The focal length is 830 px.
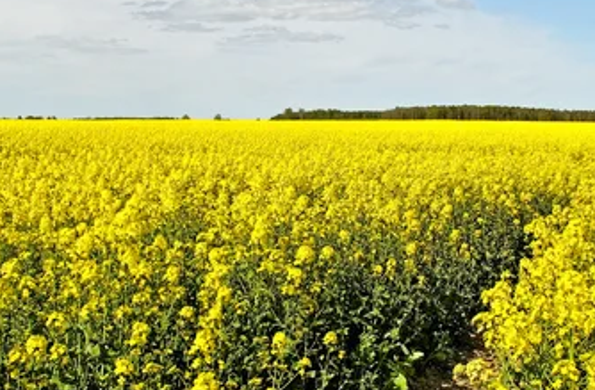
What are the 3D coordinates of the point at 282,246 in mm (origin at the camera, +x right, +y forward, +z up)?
(-177, 9995, -619)

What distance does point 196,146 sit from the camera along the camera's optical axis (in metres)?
31.2

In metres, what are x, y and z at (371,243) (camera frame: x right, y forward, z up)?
(1.01, 11.36, -0.66)

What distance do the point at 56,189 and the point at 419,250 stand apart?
661cm

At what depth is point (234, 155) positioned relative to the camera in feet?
85.3

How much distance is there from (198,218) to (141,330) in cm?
689

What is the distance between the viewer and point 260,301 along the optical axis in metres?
8.90

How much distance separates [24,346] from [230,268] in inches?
103

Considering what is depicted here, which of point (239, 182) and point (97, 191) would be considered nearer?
point (97, 191)

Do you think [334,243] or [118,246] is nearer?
[118,246]

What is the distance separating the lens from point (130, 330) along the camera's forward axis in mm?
7875

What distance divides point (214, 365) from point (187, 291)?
1.94 metres

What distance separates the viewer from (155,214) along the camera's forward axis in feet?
42.1

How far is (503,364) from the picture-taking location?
22.5ft

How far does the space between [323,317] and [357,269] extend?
125 centimetres

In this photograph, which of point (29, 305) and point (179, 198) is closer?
point (29, 305)

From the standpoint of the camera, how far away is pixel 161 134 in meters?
38.1

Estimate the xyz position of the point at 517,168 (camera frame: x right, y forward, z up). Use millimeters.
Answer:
(5297, 19789, 643)

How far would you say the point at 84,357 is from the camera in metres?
7.39

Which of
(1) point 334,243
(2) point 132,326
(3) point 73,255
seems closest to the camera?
(2) point 132,326

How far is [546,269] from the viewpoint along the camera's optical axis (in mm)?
8351

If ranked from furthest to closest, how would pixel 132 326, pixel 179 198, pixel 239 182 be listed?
1. pixel 239 182
2. pixel 179 198
3. pixel 132 326

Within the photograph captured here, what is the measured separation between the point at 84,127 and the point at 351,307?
36639mm
